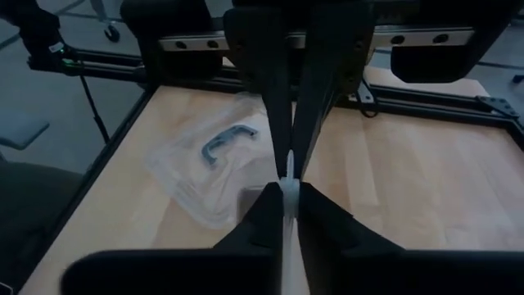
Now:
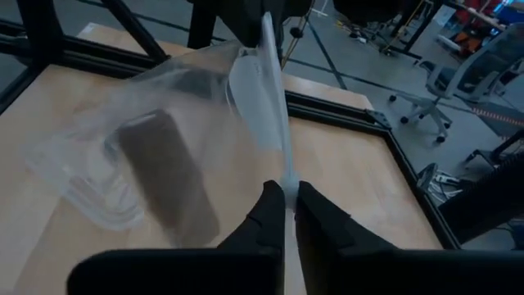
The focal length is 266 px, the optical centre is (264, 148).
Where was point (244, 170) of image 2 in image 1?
[331, 173]
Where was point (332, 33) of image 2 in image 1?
hidden
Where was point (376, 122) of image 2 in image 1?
[494, 111]
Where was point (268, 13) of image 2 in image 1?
moved
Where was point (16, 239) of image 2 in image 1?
[141, 232]
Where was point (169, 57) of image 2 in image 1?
hidden
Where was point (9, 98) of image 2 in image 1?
[133, 117]
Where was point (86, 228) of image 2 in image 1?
[190, 226]
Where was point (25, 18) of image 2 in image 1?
[142, 51]
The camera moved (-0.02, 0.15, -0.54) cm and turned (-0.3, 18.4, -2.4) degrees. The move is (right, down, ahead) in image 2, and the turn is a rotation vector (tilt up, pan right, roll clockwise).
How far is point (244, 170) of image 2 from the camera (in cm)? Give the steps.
In image 1: (331, 173)
Lens distortion: small
With the camera's turn undone = (331, 173) rotated by (0.3, -18.4, 2.4) degrees = (243, 172)
Parallax in y = 172 - 170 = 2 px, too small to triangulate
Depth by eye ≈ 43.4 cm
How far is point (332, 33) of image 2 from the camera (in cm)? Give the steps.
In image 1: hidden, so can't triangulate
Depth by eye ≈ 377.6 cm
